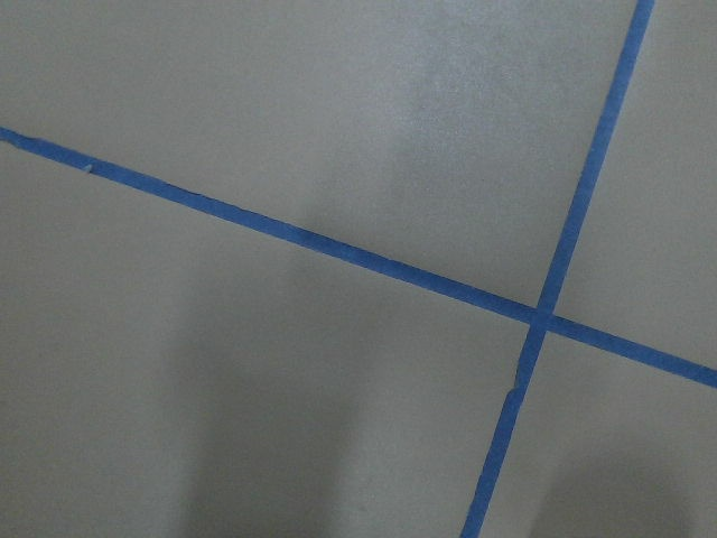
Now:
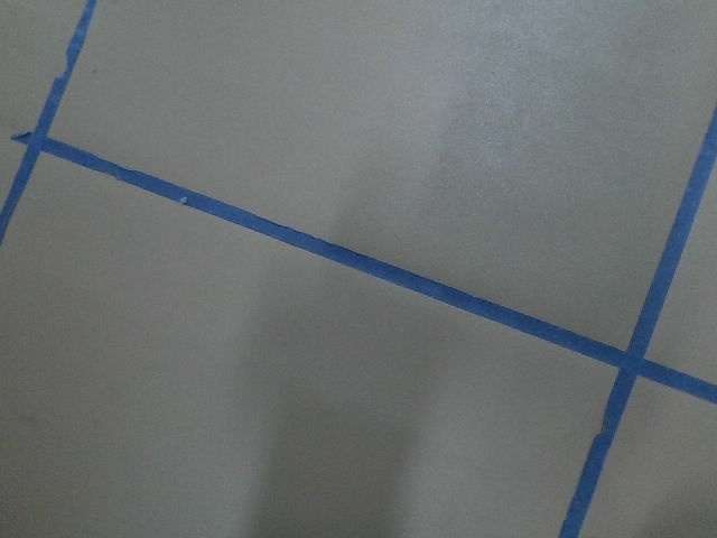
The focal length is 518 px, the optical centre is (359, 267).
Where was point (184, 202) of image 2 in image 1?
[88, 171]
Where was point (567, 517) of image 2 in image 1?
[484, 470]
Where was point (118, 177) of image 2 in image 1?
[16, 146]
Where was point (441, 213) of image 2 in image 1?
[357, 177]
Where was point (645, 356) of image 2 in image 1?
[554, 312]
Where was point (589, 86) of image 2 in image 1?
[498, 50]
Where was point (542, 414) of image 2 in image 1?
[458, 372]
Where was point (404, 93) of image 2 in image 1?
[317, 56]
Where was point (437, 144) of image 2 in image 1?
[350, 107]
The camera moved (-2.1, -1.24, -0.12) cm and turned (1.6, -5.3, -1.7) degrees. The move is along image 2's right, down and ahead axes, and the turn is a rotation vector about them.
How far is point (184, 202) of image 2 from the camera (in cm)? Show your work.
In image 1: (88, 171)
Lens distortion: small
Corrected for the turn = (88, 171) rotated by (-1.6, 5.3, 1.7) degrees = (150, 183)
Shift in x = 150 - 184 = -34 px
Pixels from centre = 150 - 359 = -209 px
Depth = (focal length × move right - pixels from centre × move ahead) / shift = (518 × (-2.1) - (-209) × (-0.12)) / (-34) = (-1087.8 - 25.08) / (-34) = -1112.88 / (-34) = 32.7 cm
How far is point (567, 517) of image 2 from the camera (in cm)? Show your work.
In image 1: (484, 470)
Lens distortion: small
Corrected for the turn = (484, 470) rotated by (-1.6, 5.3, 1.7) degrees = (531, 497)
Shift in x = 531 - 567 = -36 px
Pixels from centre = 531 - 359 = 172 px
Depth = (focal length × move right - pixels from centre × move ahead) / shift = (518 × (-2.1) - 172 × (-0.12)) / (-36) = (-1087.8 - (-20.64)) / (-36) = -1067.16 / (-36) = 29.6 cm
